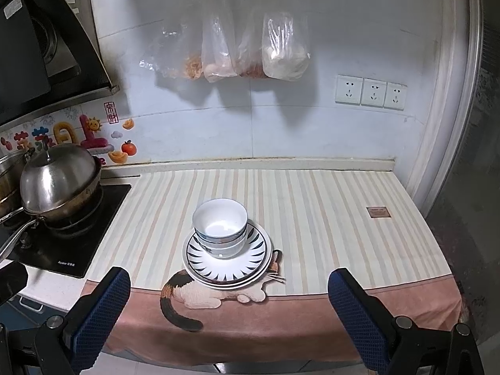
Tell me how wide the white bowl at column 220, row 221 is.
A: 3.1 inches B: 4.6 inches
B
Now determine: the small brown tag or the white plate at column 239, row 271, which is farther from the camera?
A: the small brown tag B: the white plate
A
